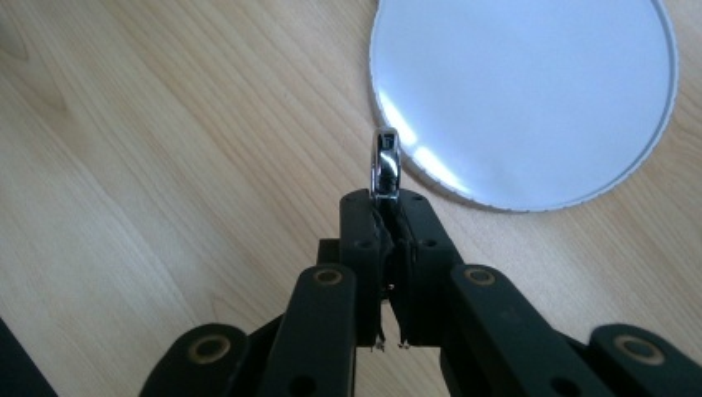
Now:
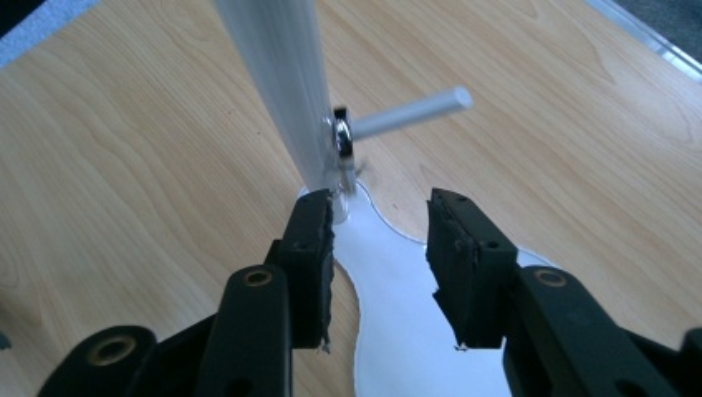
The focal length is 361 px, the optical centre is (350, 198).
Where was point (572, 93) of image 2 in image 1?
out of view
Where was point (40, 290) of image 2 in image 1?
out of view
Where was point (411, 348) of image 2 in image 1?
[436, 33]
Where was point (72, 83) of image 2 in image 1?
out of view
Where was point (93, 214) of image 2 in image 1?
out of view
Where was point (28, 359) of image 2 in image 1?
out of view
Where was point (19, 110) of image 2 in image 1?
out of view
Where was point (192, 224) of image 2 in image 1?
out of view
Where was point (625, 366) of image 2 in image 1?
on the gripper
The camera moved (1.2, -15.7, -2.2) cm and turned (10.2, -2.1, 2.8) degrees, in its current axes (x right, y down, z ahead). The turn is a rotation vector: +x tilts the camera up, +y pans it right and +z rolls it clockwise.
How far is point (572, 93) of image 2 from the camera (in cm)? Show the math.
In image 1: out of view, so can't triangulate
Depth ≈ 28.9 cm
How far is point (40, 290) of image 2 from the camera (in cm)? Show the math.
In image 1: out of view, so can't triangulate
Depth ≈ 27.2 cm
